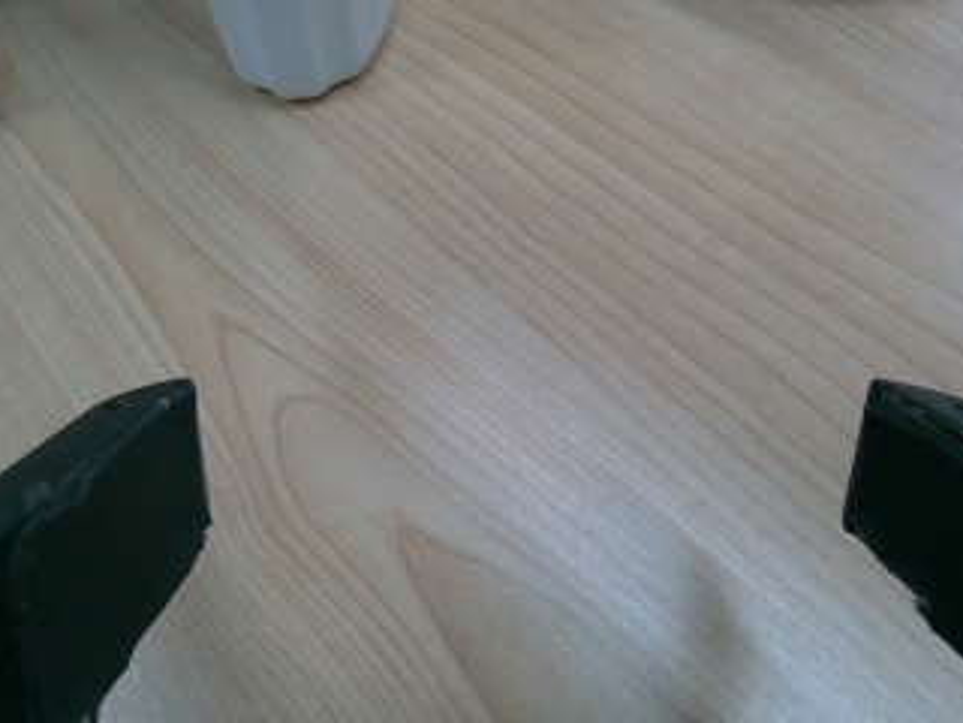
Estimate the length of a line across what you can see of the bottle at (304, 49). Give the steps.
Real span ≈ 4.5 cm
Endpoints: (227, 49), (377, 49)
Apparent span = 377 - 227 = 150 px
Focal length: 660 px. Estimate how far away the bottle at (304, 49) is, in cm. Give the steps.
Distance = focal length * real span / apparent span = 660 * 4.5 / 150 = 19.8 cm
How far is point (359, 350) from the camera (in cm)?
15.7
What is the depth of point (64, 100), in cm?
21.6
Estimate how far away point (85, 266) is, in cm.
17.9
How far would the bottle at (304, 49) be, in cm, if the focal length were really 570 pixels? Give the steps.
Distance = focal length * real span / apparent span = 570 * 4.5 / 150 = 17.1 cm
